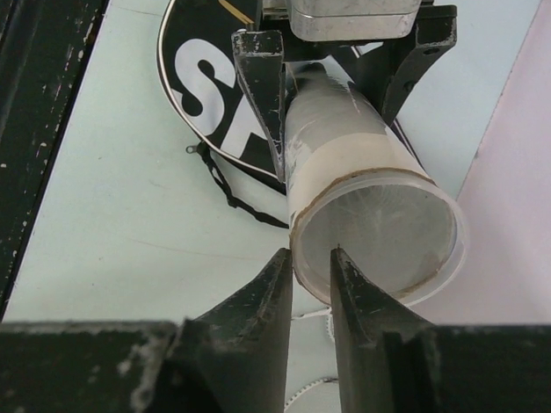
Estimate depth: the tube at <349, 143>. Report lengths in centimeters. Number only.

14.5

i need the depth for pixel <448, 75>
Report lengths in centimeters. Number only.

65.3

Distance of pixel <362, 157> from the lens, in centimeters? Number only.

13.3

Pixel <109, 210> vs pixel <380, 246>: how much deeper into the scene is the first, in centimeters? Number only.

28.9

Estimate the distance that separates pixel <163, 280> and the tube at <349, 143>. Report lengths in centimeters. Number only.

41.4

